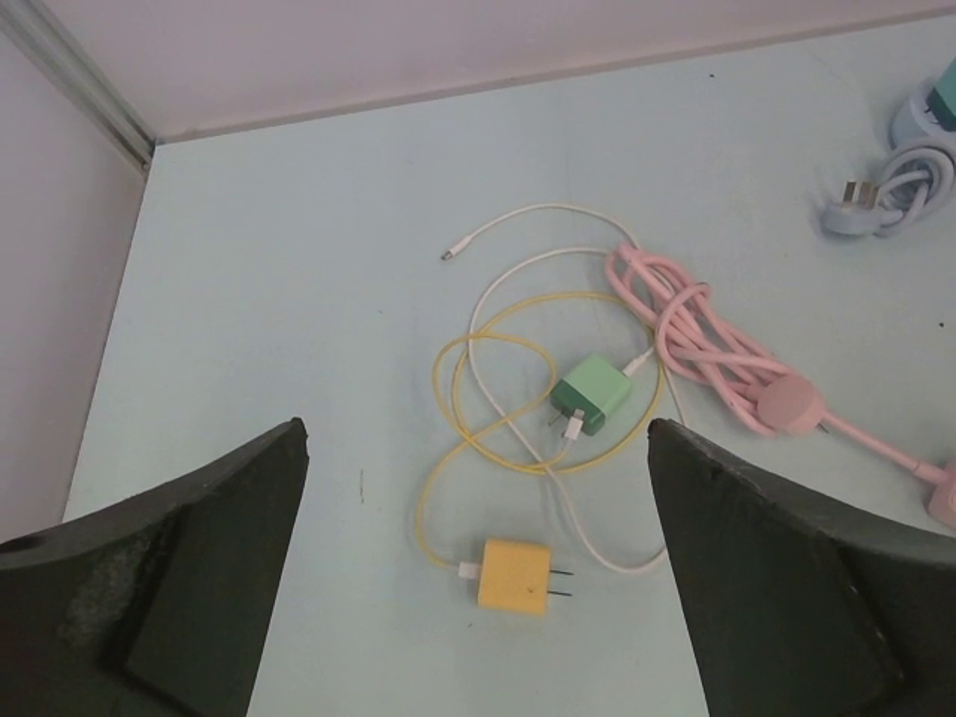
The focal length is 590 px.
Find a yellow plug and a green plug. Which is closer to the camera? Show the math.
Yellow plug: at (516, 568), depth: about 36.1 cm
Green plug: at (595, 389), depth: about 40.2 cm
Compare the depths: 36.1 < 40.2
Closer to the camera: yellow plug
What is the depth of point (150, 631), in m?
0.08
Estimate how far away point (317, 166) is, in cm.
56.9
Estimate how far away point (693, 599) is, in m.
0.12
